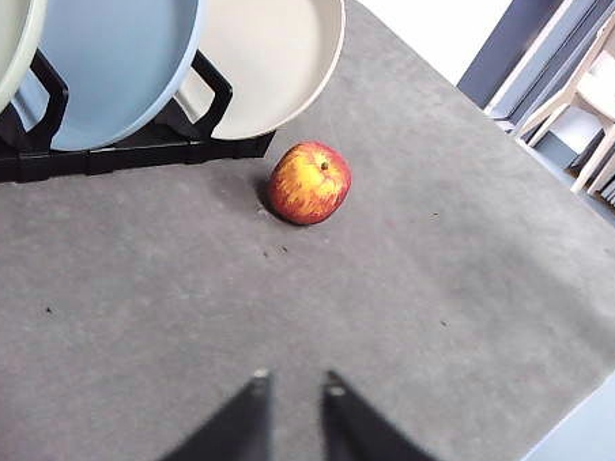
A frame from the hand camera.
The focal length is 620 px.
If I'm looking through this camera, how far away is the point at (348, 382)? About 46.7 centimeters
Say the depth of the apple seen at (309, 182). About 54.9 centimeters
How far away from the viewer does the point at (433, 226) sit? About 70.7 centimeters
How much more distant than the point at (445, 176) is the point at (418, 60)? About 28.9 centimeters
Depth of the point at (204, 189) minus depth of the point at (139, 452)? About 21.1 centimeters
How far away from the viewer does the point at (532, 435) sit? About 52.4 centimeters
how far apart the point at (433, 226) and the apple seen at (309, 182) About 21.6 centimeters
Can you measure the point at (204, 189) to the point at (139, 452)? About 26.8 centimeters
